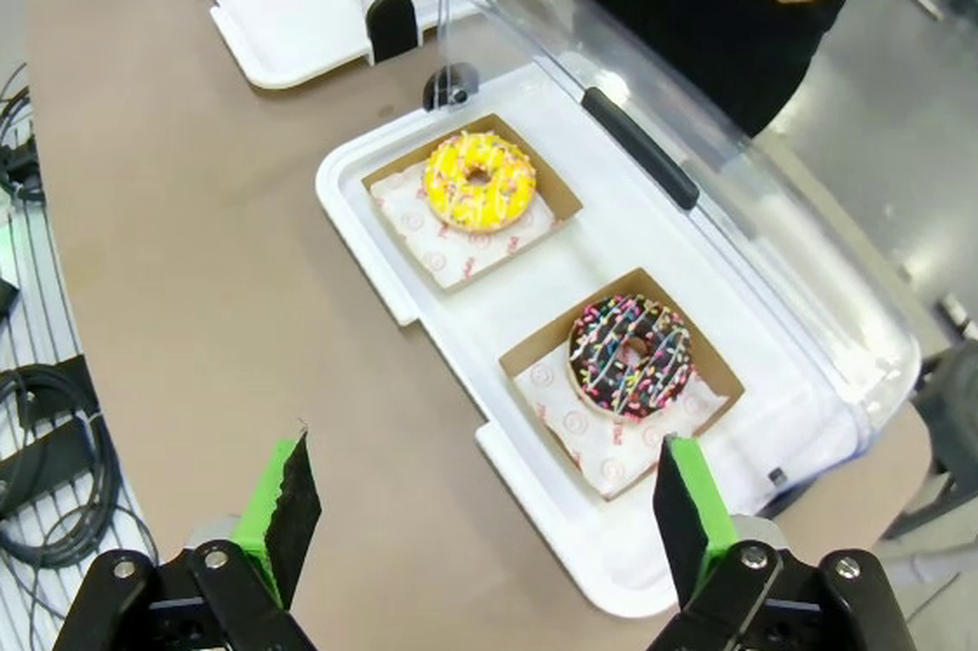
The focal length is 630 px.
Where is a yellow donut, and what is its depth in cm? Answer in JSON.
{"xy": [481, 181], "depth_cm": 52.5}
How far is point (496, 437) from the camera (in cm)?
43.3
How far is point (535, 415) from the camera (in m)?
0.449
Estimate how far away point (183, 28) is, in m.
0.670
